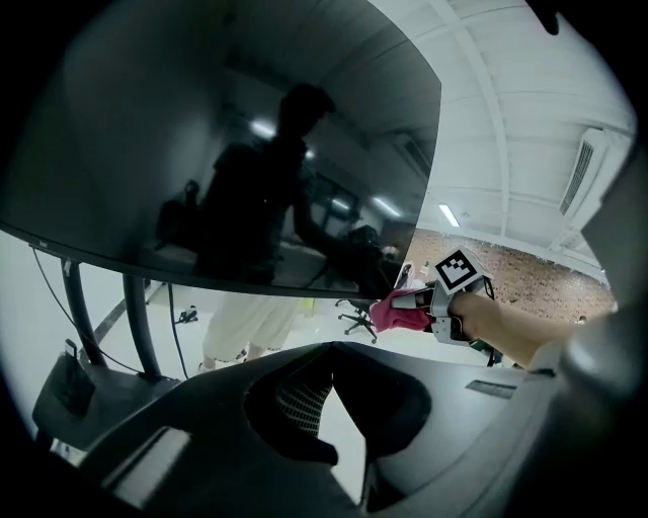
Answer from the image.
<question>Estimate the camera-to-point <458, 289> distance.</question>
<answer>18.3 cm.</answer>
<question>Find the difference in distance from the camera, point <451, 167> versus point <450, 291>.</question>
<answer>160.9 cm.</answer>
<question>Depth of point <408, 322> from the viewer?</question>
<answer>27.8 cm.</answer>
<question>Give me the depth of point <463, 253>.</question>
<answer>19.1 cm.</answer>
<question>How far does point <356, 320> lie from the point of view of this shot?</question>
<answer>220.4 cm.</answer>
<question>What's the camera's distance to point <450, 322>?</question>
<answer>19.3 cm.</answer>
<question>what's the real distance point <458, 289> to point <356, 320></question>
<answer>221.5 cm.</answer>
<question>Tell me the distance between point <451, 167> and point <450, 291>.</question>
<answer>285.0 cm.</answer>
